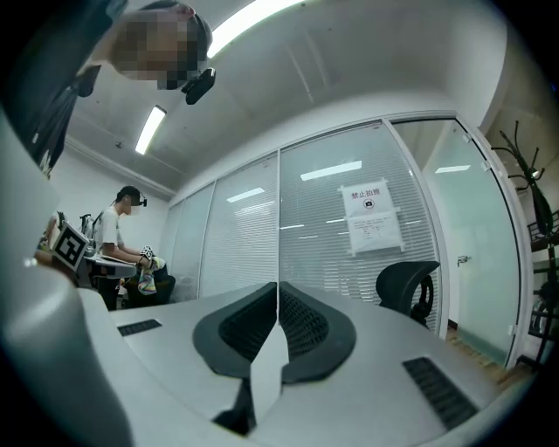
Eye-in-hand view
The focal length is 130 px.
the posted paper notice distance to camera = 74.8 cm
